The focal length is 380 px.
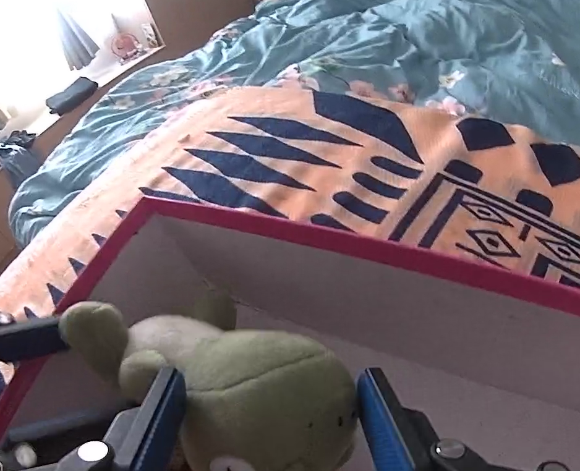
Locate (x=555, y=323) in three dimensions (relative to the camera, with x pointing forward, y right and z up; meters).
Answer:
(0.112, 0.098, -0.029)

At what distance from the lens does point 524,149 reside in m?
0.299

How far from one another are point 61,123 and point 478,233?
2143 mm

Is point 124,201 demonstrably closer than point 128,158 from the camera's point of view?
Yes

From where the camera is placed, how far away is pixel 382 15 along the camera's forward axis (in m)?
0.982

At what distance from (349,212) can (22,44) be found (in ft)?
7.780

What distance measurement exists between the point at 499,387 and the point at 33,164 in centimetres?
212.0

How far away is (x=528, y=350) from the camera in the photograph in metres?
0.130

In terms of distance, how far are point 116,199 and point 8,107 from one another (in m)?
2.075

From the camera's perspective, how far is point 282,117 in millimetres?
442

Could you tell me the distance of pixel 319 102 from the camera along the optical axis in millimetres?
445

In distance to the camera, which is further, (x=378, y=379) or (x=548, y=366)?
(x=548, y=366)

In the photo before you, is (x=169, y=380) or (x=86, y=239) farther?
(x=86, y=239)

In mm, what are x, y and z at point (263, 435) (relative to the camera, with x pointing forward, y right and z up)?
(91, -7, -53)

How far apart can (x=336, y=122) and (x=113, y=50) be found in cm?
233.7

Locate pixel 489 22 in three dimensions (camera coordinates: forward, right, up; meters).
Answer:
(0.706, 0.470, 0.516)

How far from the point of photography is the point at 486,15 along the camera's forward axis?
2.370ft

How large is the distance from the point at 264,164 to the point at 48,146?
192.1 cm

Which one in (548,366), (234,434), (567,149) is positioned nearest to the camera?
(234,434)

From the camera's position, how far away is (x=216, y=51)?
110.5 cm

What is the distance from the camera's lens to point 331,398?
0.324 feet

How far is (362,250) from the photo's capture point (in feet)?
0.468

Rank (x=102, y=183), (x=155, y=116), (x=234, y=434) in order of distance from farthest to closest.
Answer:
(x=155, y=116)
(x=102, y=183)
(x=234, y=434)
